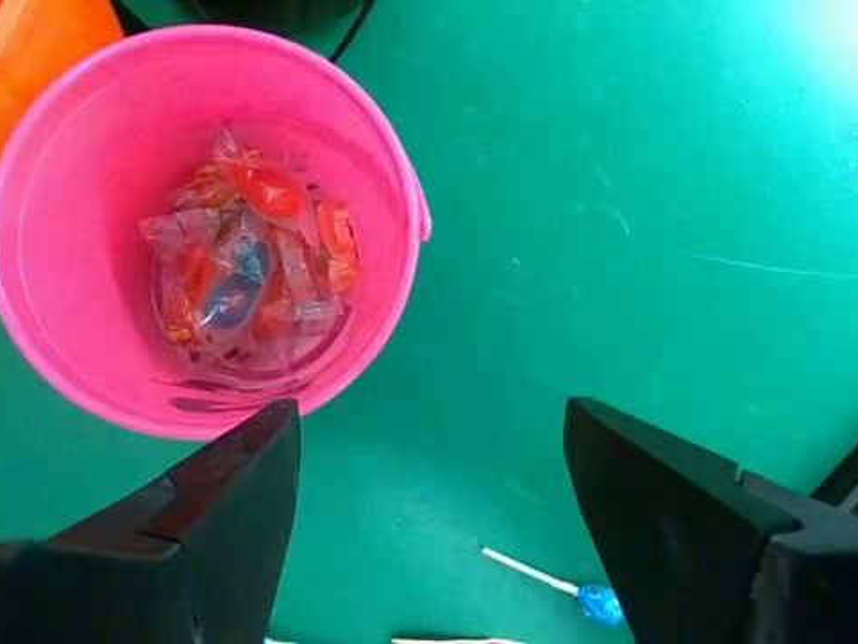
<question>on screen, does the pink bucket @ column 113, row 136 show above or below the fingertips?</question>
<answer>above</answer>
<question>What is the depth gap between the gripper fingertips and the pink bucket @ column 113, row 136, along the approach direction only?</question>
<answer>14.6 cm</answer>
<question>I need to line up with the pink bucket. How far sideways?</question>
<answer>left 12.0 cm</answer>
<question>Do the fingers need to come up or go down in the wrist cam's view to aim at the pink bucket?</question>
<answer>up</answer>
